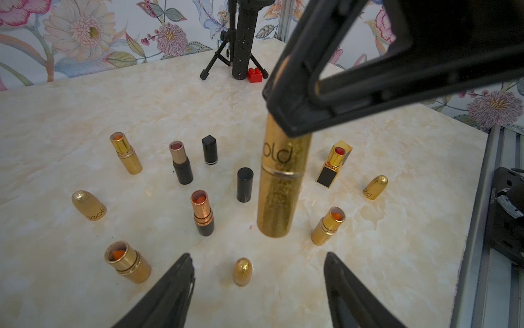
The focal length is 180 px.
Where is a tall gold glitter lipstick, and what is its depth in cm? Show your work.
Pixel: (279, 181)
Opposite edges: (260, 174), (302, 179)
Apparent size = sqrt((302 - 260)^2 + (179 - 174)^2) = 42 px
Physical size ≈ 1.8 cm
Depth = focal length * physical size / apparent size = 180 * 1.8 / 42 = 7.7 cm
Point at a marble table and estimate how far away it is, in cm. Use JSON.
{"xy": [85, 113], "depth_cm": 33.6}
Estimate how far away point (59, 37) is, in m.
0.39
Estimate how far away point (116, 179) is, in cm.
25.4
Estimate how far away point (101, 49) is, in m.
0.45
